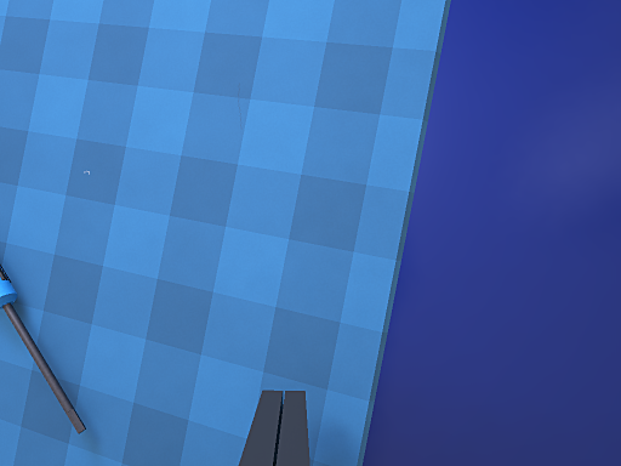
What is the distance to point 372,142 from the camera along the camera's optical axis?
0.145 metres

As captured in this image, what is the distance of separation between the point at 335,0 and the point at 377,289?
11.4 cm

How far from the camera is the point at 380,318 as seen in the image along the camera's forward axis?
0.142 meters

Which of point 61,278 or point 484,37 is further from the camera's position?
point 484,37

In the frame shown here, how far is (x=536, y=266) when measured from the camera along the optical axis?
30.29 inches

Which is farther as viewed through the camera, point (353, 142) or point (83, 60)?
point (83, 60)

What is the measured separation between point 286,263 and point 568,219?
805 mm

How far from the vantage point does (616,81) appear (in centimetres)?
75.4

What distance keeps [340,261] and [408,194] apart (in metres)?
0.035

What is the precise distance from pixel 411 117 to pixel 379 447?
84.7cm

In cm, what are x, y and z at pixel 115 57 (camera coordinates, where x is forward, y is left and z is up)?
(17.0, 8.6, 7.8)

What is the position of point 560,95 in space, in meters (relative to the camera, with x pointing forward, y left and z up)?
(0.774, -0.506, 0.278)

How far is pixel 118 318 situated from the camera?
16.4 centimetres

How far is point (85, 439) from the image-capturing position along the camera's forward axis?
16.5 cm

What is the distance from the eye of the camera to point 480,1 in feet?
2.668

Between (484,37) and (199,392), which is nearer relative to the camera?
(199,392)

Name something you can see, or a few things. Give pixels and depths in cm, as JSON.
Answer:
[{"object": "screwdriver", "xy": [7, 303], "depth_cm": 16.9}]

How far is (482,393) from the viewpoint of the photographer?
0.780 m
